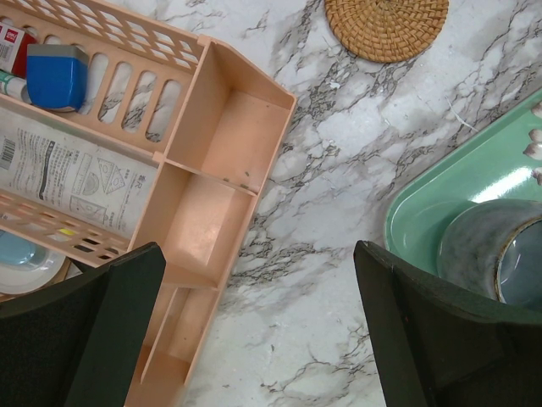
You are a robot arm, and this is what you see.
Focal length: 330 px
Input: The woven coaster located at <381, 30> within 50 centimeters of the fingers' ends?
Output: yes
Input: Which way to the orange slotted organizer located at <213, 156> from the tool tip, left or right?
Output: left
Input: How far is the orange slotted organizer from where the picture was taken? No need to be exact.
Output: approx. 30 centimeters
Input: Is the tray located at <488, 169> still farther away than 6.2 centimeters along the line the tool tip is pointing?
Output: yes
Input: Should the jaws be shifted right to match up with the tray located at <488, 169>?
Output: yes
